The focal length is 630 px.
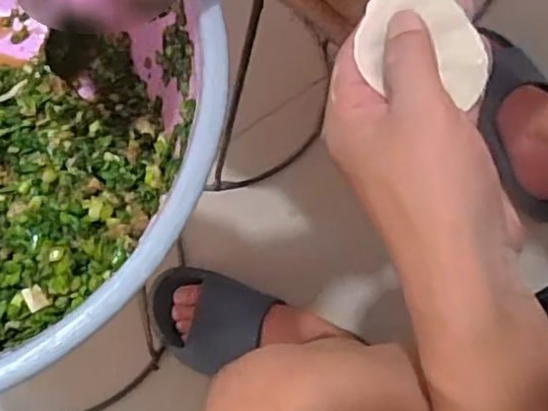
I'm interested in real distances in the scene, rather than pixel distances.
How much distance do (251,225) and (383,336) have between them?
0.653 feet

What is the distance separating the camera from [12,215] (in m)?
0.280

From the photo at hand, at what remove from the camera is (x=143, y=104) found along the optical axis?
34.0 centimetres

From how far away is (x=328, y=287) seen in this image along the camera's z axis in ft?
2.618

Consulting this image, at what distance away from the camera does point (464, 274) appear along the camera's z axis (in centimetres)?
28.7

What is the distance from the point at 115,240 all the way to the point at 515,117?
2.299 ft

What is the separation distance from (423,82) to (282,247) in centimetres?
52.1

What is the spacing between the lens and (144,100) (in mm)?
341

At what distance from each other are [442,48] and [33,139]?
21.4cm

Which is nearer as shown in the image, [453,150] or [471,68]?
[453,150]

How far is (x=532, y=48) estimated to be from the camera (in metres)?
1.193

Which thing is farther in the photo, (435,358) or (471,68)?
(471,68)

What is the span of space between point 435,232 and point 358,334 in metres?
0.501

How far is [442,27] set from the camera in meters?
0.340

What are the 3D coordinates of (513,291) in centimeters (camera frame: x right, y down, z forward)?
(9.7, 3.5, 29.6)

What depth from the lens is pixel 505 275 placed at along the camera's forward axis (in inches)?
11.63

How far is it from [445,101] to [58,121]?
184 millimetres

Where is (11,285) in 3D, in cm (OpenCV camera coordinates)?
(-12.1, 3.7, 27.1)

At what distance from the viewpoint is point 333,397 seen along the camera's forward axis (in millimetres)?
302

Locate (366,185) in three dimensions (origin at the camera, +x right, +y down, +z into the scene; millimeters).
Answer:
(39, -10, 304)
